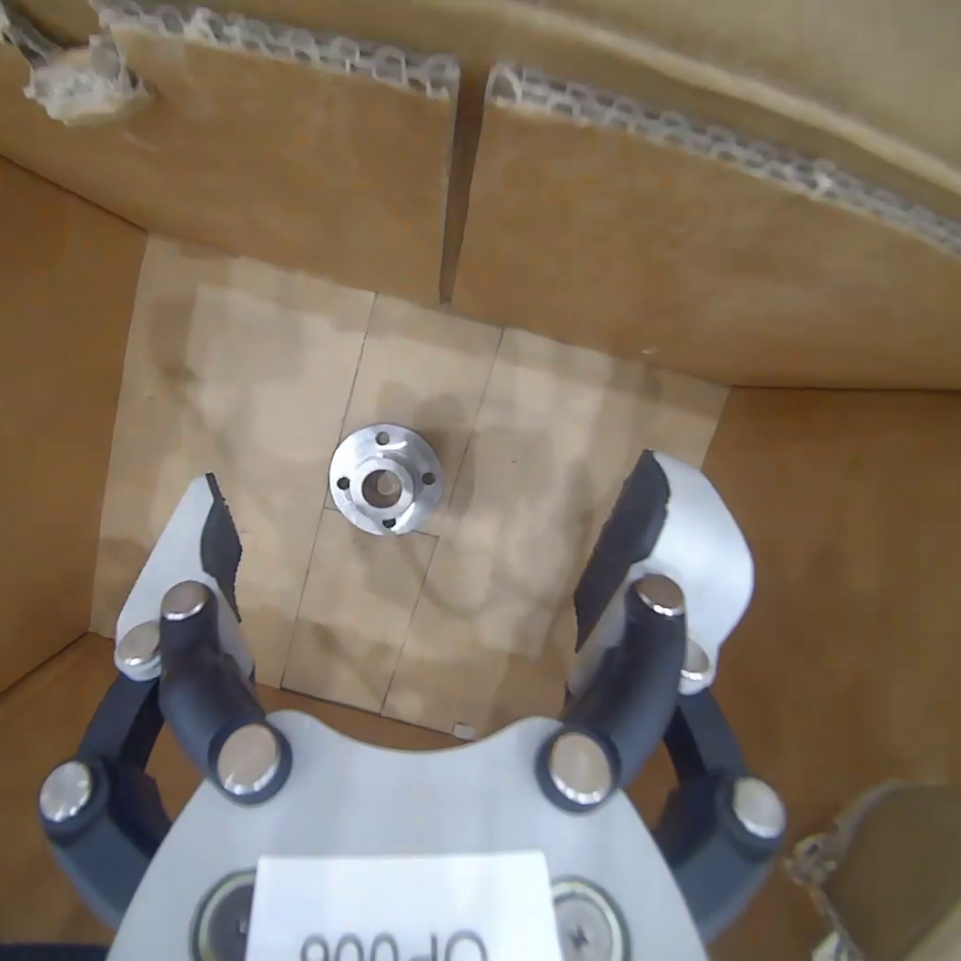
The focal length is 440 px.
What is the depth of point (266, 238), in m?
0.165
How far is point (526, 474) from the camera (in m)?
0.218
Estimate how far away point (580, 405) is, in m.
0.211
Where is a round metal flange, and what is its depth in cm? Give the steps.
Pixel: (386, 471)
Opposite edges: (329, 479), (442, 479)
Apparent span = 442 - 329 = 113 px
Actual span: about 5.5 cm
Distance = focal length * actual span / apparent span = 440 * 5.5 / 113 = 21.4 cm
